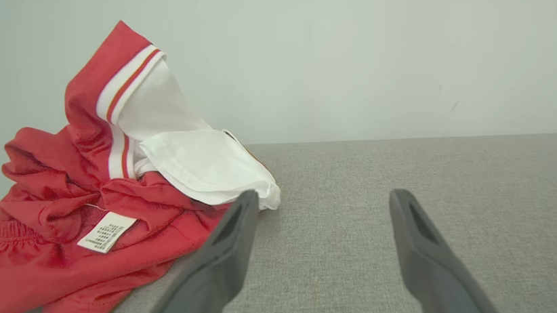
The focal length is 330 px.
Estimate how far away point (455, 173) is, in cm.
35.9
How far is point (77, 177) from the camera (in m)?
0.254
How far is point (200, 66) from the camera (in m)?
0.579
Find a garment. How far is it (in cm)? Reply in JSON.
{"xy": [80, 171], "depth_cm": 25.8}
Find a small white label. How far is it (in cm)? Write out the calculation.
Position in the image: (113, 225)
Opposite edges: (90, 249), (123, 216)
Size in the image = √((123 - 90)² + (249 - 216)²) = 47 px
Physical size ≈ 3.2 cm
Depth = focal length × physical size / size in the image = 330 × 3.2 / 47 = 22.5 cm
